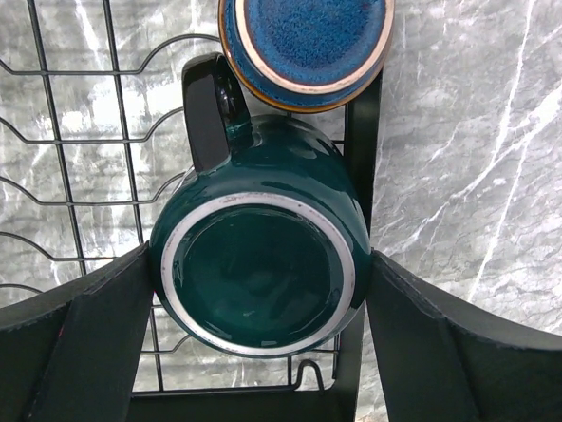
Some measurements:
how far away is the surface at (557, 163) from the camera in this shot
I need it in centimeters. 25.0cm
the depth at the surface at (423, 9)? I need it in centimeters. 21.5cm
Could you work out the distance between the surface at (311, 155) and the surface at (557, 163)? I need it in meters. 0.211m
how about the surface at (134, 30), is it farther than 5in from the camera Yes
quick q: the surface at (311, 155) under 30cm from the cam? Yes
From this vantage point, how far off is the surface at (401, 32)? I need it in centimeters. 21.8cm
